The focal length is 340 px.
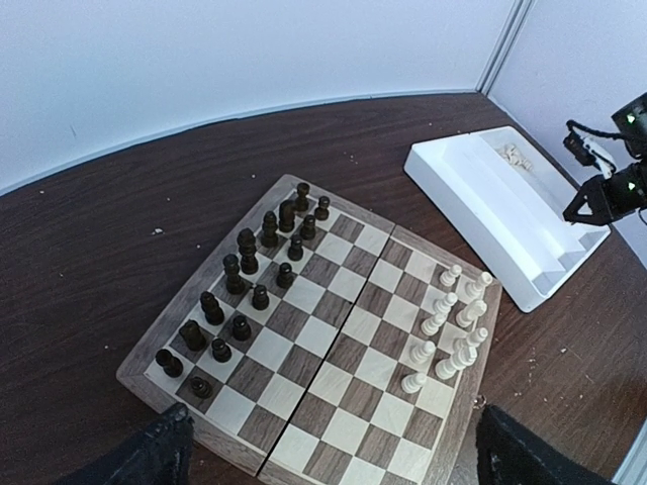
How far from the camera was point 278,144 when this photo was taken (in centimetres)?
46.1

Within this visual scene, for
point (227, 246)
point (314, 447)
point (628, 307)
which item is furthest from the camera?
point (628, 307)

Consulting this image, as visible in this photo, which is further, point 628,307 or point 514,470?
point 628,307

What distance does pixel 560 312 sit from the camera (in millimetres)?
379

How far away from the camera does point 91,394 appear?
23.7 centimetres

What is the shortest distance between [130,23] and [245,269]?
350 millimetres

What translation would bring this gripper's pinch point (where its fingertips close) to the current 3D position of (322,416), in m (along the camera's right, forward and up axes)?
(-0.009, 0.156, -0.077)

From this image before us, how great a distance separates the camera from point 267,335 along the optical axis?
280mm

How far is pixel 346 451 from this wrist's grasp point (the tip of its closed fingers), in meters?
0.176

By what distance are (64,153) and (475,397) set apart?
61.5cm

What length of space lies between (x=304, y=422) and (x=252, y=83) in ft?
1.563

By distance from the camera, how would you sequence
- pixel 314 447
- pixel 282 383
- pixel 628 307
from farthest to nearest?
pixel 628 307 → pixel 282 383 → pixel 314 447

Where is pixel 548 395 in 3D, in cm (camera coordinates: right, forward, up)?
(24.4, 31.0, -16.2)

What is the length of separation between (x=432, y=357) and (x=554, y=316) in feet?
0.696

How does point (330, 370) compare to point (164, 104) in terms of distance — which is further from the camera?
point (164, 104)

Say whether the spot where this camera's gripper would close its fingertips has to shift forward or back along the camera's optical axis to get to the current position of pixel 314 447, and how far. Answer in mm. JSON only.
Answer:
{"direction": "forward", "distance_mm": 140}

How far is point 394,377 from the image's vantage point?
0.277 metres

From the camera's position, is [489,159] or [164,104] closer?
[164,104]

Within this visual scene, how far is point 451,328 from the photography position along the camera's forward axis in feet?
1.027

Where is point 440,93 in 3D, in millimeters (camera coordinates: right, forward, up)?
(231, 656, 343)

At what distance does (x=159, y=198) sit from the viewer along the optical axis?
1.227ft

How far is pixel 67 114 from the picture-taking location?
1.142 ft

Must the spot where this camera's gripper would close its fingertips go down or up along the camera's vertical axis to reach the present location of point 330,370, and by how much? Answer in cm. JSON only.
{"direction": "down", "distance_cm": 4.5}

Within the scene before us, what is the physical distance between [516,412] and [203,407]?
0.303m

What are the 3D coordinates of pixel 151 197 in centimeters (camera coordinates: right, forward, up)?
(-22.2, 37.3, 6.7)

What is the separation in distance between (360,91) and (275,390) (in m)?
0.550

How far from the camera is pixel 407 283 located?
13.18 inches
